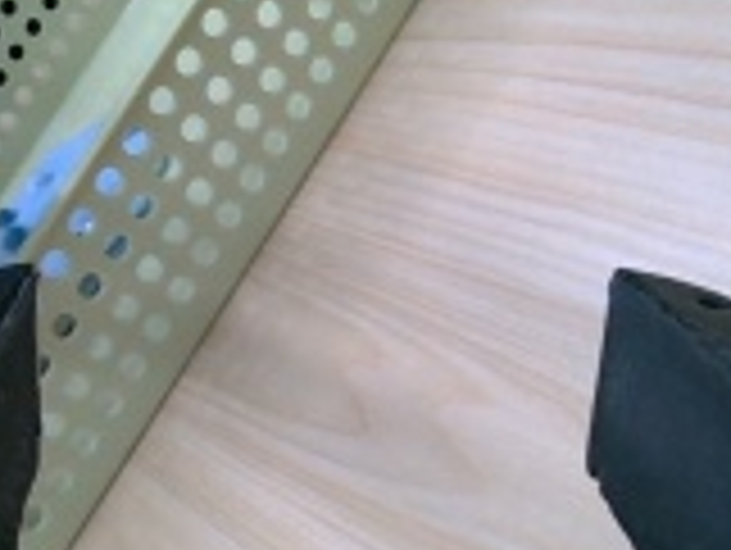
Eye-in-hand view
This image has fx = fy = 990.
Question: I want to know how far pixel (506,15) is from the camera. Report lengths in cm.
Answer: 33.7

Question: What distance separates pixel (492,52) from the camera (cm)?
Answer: 33.2

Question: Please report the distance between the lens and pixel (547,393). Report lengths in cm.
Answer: 26.3

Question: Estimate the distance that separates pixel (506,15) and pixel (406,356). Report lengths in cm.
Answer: 12.4

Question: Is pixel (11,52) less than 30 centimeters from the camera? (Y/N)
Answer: N.

